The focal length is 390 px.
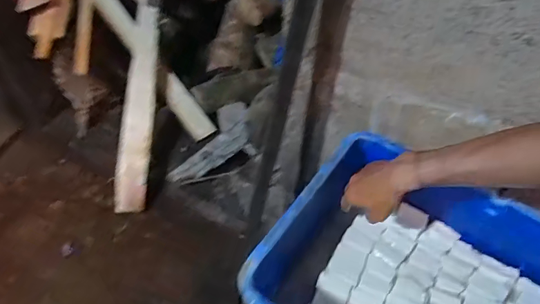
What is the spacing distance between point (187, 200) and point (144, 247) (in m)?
0.21

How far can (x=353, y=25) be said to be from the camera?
629 millimetres

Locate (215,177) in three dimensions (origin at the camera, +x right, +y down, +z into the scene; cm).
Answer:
(-20.0, 9.4, 148.5)

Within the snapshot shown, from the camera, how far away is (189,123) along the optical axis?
158.6 centimetres

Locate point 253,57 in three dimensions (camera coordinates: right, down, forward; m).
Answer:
(-0.071, -0.426, 1.757)

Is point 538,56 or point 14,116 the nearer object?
point 538,56

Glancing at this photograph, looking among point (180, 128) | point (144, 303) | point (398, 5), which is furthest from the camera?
point (180, 128)

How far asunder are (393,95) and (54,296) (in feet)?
3.92

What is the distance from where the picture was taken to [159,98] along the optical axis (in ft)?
4.95

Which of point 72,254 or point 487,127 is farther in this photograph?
point 72,254

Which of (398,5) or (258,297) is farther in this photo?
(398,5)

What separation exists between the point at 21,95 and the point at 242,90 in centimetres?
82.1

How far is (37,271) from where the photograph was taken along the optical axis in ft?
4.38

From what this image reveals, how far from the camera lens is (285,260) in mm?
711

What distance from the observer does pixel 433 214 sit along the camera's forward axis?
687 millimetres

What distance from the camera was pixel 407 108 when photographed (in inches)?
27.11

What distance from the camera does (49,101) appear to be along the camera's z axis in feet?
5.20

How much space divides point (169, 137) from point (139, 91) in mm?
209

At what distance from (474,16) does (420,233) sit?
37.3 centimetres

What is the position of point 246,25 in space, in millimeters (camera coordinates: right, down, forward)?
(-97, -547, 1676)

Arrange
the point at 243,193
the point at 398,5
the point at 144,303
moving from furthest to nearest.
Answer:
1. the point at 243,193
2. the point at 144,303
3. the point at 398,5

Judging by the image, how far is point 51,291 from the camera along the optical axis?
1302 millimetres

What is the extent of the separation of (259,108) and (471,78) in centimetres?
64.4
